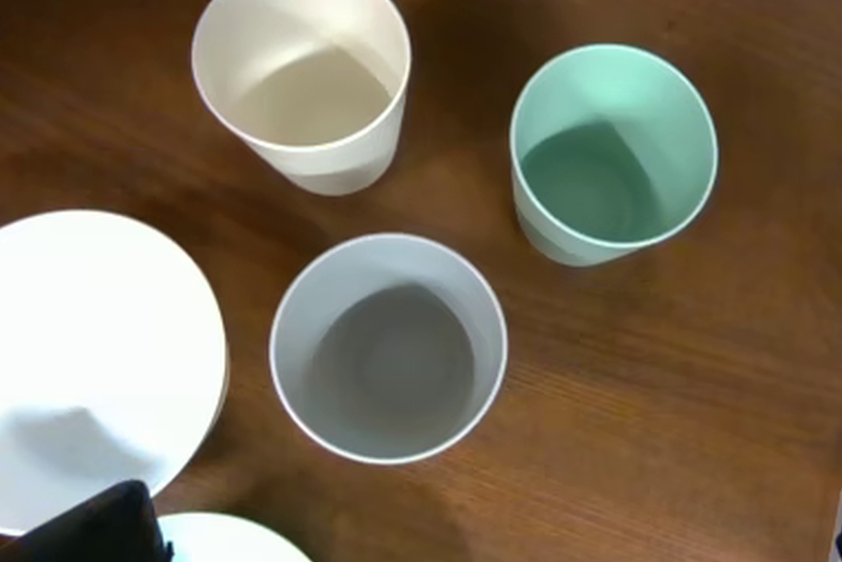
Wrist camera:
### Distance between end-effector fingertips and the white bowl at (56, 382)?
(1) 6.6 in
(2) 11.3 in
(2) 11.3 in

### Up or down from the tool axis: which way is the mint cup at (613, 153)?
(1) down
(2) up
(1) down

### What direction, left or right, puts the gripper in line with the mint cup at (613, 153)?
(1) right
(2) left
(1) right

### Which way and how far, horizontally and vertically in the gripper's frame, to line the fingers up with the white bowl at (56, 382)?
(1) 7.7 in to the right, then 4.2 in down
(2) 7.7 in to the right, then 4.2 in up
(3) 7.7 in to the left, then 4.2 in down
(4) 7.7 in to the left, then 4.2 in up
(3) 7.7 in to the left, then 4.2 in down

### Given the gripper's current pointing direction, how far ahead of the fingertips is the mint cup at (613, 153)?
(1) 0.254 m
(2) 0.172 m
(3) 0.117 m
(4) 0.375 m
(1) 0.254 m

